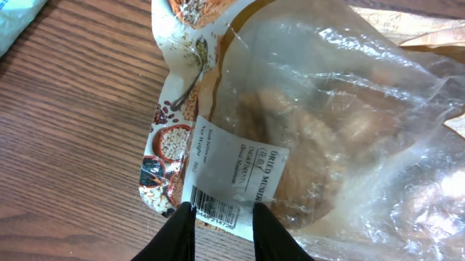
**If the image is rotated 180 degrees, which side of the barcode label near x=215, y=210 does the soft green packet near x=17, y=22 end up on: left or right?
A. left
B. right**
B. right

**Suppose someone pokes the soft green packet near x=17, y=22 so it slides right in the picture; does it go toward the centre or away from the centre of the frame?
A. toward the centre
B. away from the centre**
A. toward the centre

